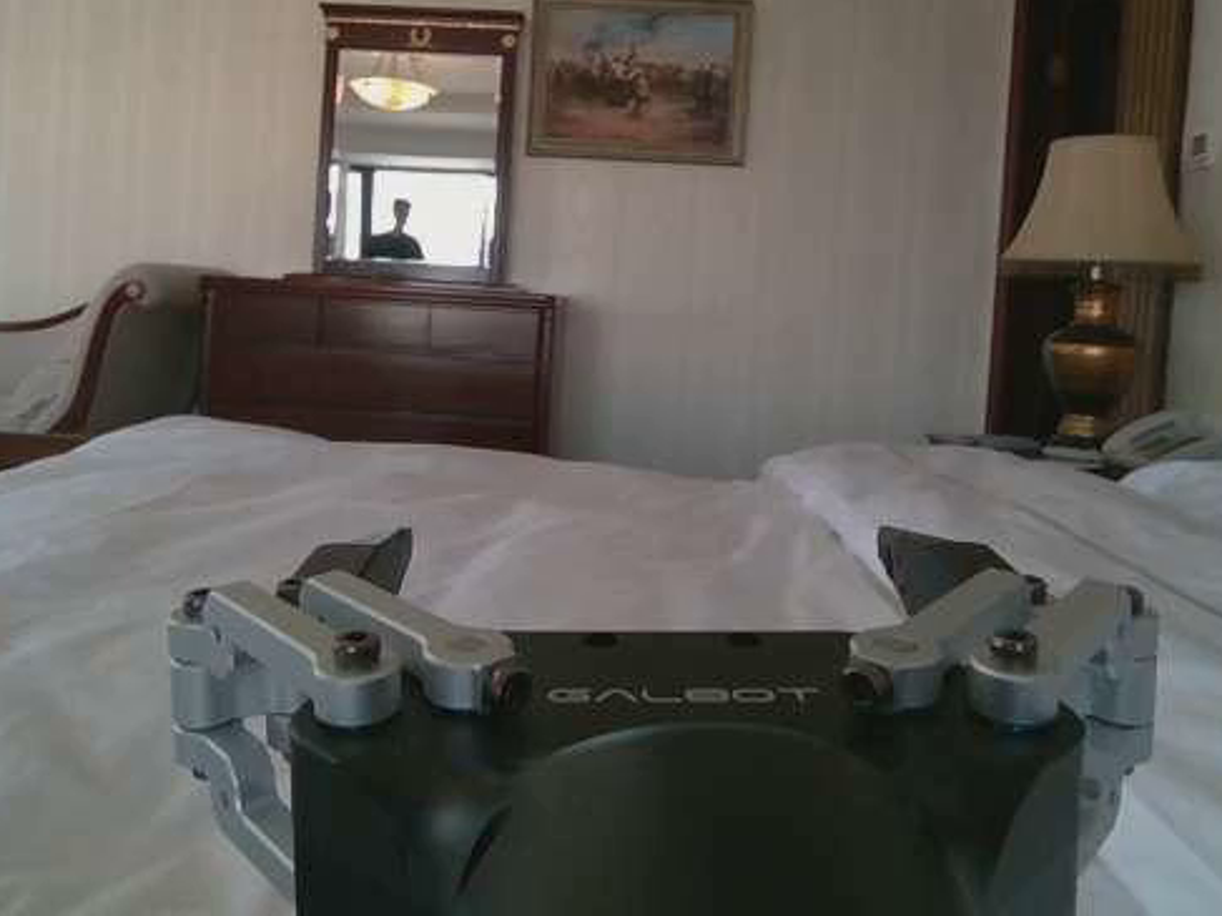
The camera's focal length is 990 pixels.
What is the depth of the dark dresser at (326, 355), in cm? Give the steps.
Actual span ≈ 111.1 cm
Opposite edges: (204, 347), (550, 371)
Span in pixels = √((550 − 204)² + (371 − 347)²) = 347 px
Distance from the camera = focal length × actual span ÷ span in pixels = 990 × 111.1 ÷ 347 = 317.0 cm
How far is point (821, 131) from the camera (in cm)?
353.4
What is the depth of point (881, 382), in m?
3.542
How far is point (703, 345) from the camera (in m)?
3.563
